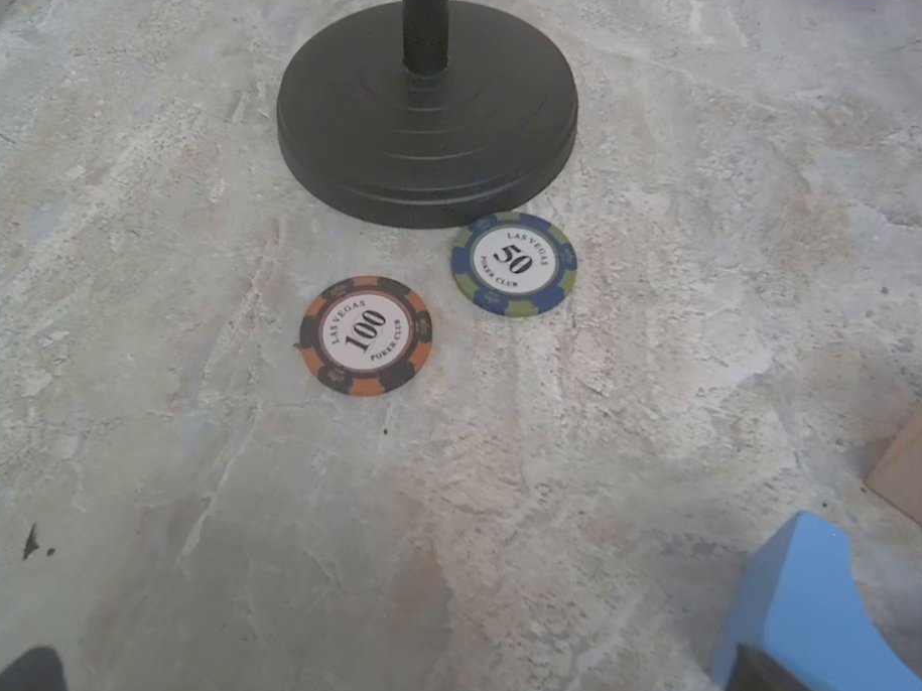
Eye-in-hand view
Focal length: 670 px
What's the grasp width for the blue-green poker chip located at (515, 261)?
39 millimetres or so.
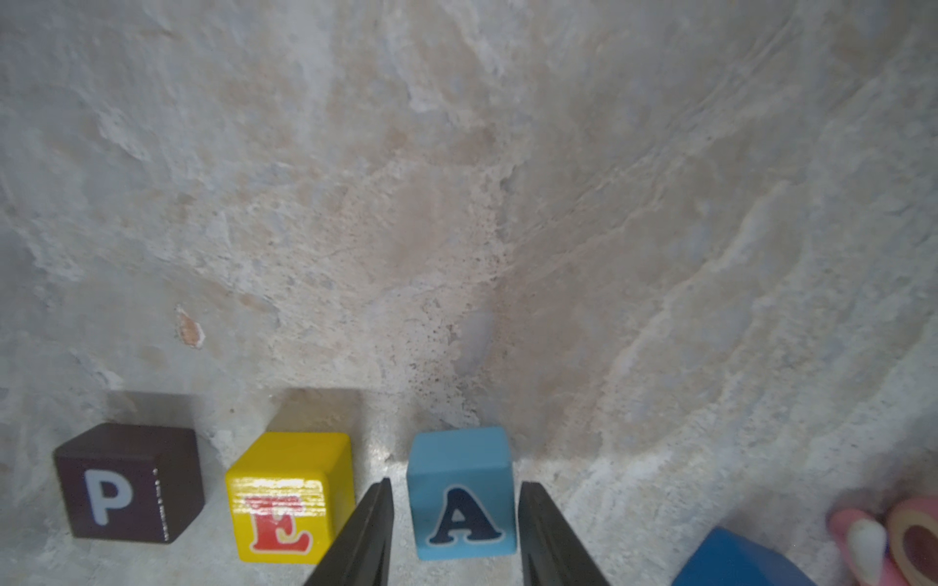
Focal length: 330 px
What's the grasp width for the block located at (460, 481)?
29 millimetres or so.
